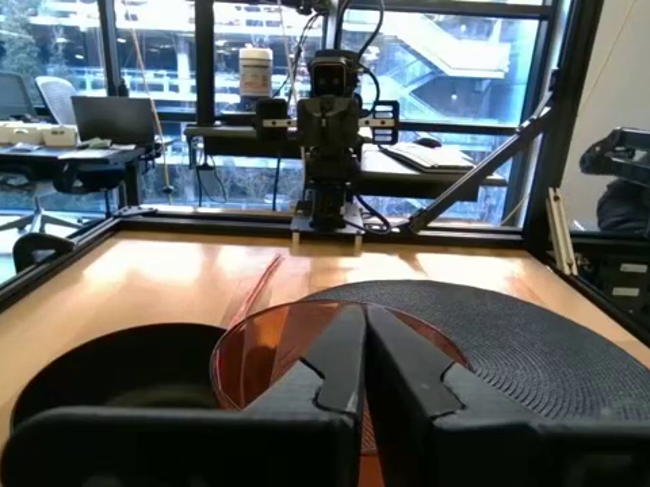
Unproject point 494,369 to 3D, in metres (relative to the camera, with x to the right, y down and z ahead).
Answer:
(0.161, 0.120, 0.418)

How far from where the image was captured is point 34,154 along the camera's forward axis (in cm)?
197.3

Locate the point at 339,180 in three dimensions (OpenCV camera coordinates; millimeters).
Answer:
(23, -105, 735)

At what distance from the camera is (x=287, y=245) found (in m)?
0.764

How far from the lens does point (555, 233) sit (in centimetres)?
70.5

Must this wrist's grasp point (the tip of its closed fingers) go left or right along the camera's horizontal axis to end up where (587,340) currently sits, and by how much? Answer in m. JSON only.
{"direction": "right", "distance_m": 0.279}

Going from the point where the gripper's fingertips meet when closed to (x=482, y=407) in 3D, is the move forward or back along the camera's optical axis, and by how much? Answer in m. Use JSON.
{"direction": "back", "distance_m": 0.051}

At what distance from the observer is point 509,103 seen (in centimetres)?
323.3

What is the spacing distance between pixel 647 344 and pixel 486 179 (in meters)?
0.425

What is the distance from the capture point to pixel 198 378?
1.301ft

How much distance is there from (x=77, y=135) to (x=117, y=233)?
5.753 ft

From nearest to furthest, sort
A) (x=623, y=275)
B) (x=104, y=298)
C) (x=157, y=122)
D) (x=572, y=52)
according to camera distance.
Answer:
(x=104, y=298) → (x=572, y=52) → (x=623, y=275) → (x=157, y=122)

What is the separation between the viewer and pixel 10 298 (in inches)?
20.27

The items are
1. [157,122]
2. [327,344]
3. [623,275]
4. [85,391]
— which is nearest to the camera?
[327,344]

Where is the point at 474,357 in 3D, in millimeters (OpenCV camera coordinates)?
(147, 113, 434)

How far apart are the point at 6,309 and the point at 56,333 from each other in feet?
0.327

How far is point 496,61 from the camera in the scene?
3.163 meters

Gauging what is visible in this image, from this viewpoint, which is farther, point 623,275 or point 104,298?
point 623,275

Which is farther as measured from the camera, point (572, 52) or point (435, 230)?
point (435, 230)

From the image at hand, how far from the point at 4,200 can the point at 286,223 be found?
3564mm

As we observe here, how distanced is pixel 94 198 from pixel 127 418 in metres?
3.325

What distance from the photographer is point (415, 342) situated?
82 millimetres

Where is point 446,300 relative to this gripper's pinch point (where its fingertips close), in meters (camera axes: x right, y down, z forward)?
(0.144, 0.052, 0.443)

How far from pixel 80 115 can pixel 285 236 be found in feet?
6.295

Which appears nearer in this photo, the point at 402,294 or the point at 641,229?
the point at 402,294

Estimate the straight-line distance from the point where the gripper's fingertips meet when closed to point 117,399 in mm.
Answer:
335

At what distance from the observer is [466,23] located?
3.098m
